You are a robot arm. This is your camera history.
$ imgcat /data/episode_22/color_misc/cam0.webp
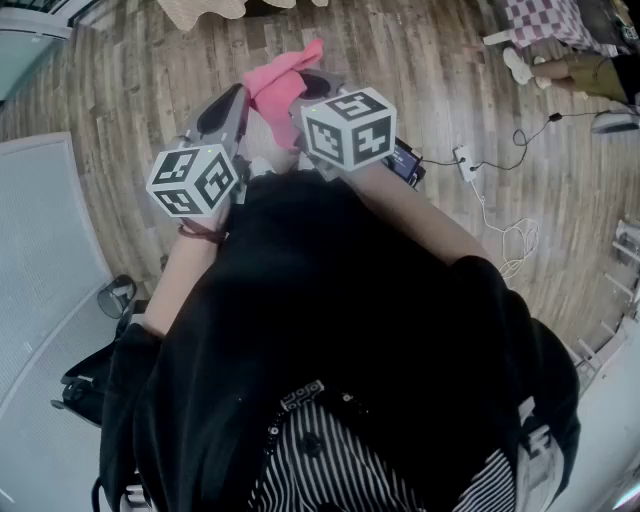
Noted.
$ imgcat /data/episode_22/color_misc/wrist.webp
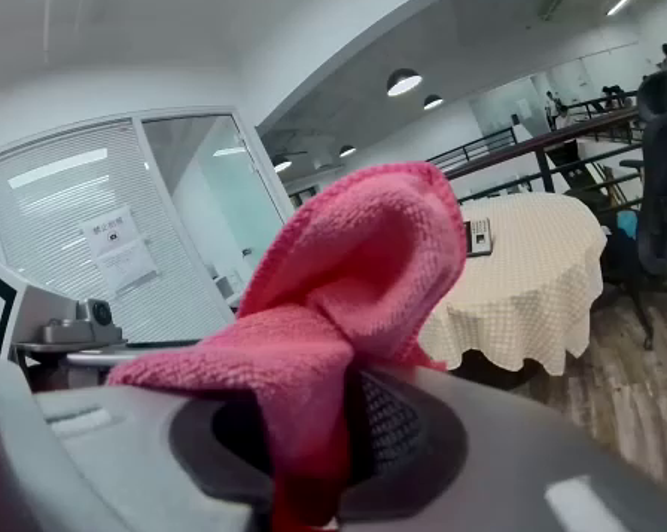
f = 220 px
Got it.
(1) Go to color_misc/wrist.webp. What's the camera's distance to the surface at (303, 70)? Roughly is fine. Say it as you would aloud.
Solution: One hundred sixty-three centimetres.
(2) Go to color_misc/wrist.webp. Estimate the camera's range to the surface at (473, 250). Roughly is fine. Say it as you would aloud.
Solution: Eighty-two centimetres.
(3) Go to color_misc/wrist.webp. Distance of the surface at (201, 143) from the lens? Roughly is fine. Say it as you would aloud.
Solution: One hundred eighty-three centimetres.
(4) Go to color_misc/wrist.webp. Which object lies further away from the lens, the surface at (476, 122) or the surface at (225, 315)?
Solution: The surface at (476, 122).
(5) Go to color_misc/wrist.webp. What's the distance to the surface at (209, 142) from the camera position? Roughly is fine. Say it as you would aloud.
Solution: One hundred ninety-two centimetres.
